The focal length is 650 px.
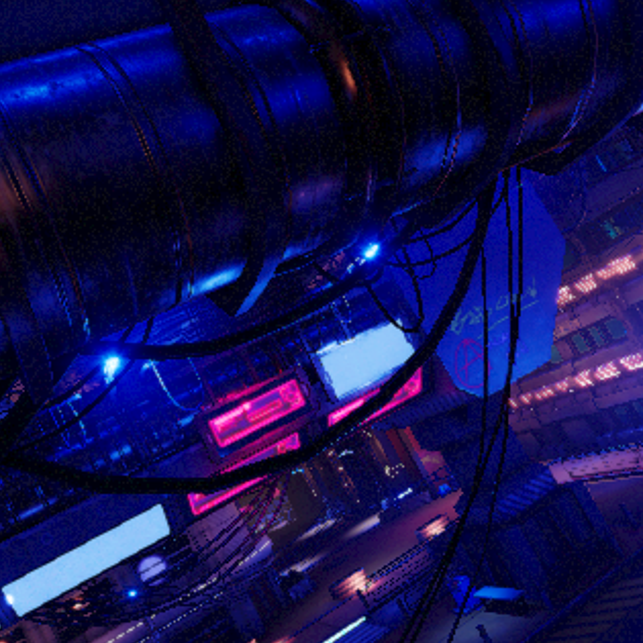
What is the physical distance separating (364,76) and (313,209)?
2.87ft

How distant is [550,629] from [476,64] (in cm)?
2107

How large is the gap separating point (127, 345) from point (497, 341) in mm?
19527

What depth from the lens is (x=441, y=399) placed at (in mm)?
23147

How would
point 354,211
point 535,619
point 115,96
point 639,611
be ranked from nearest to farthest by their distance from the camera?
1. point 115,96
2. point 354,211
3. point 639,611
4. point 535,619

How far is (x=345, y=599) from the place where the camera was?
35.0m

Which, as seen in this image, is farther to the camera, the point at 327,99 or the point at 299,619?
the point at 299,619

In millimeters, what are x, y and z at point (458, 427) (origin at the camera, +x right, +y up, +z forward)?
(5051, -4079, 24679)

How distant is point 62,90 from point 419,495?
1932 inches

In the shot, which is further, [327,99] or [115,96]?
[327,99]

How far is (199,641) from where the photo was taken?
1394 inches

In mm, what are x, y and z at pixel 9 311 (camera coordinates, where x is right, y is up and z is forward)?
(-1530, 42, 3095)

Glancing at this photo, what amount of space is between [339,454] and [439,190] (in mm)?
56186

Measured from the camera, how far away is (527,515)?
959 inches

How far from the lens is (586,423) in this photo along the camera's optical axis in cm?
4063

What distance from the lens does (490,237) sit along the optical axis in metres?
24.3

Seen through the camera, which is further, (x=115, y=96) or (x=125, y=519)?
(x=125, y=519)

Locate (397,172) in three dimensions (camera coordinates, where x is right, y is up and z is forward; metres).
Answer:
(0.49, 0.97, 4.52)

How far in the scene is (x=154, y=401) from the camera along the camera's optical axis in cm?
1843

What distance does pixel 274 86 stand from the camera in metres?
4.01

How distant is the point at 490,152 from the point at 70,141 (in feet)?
9.59

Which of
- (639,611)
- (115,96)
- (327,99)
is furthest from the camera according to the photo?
(639,611)

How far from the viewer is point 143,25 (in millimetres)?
4635
